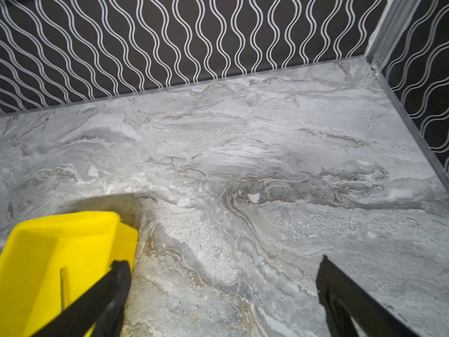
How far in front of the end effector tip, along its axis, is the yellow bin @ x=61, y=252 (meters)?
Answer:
around 0.174 m
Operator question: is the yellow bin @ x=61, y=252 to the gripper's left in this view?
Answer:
yes
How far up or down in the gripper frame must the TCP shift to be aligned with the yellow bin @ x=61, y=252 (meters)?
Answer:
0.192 m down
